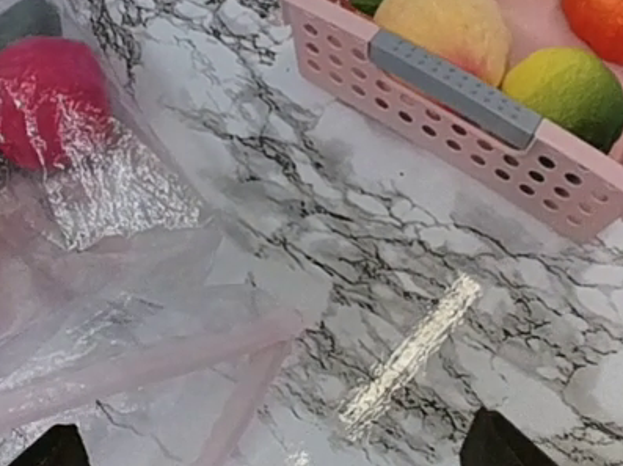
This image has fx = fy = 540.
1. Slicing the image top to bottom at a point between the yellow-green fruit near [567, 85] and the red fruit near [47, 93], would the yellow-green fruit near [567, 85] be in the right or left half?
right
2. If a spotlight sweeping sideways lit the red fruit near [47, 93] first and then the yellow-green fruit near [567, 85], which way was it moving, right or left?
right
